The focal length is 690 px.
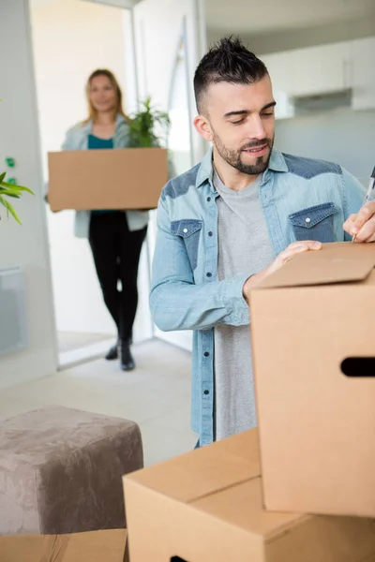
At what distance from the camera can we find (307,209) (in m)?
1.41

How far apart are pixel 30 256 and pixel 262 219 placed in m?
2.63

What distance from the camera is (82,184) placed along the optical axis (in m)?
3.53

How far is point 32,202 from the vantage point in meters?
3.80

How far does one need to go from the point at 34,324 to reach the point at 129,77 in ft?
5.75

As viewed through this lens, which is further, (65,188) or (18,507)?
(65,188)

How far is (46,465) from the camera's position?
1637mm

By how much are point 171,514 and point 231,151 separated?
0.78 m

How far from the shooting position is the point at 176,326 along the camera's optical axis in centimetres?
131

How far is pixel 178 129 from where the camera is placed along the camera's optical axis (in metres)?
4.04

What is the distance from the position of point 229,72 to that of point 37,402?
8.35 ft

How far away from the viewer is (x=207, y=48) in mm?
3664

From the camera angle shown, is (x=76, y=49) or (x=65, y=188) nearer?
(x=65, y=188)

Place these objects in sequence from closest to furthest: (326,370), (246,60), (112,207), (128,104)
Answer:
(326,370)
(246,60)
(112,207)
(128,104)

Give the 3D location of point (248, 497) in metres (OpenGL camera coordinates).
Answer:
(0.07, -0.24, -0.77)

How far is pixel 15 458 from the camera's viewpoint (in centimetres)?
168

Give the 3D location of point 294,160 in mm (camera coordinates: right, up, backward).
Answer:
(229, 257, -1467)

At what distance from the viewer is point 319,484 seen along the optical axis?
71 cm

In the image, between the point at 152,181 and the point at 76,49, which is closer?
the point at 152,181

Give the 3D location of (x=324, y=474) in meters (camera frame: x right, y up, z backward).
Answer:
(0.14, -0.20, -0.70)

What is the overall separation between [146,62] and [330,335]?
3.88 metres

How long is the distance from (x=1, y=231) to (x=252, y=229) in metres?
2.52

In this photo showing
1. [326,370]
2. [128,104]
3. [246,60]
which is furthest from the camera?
[128,104]
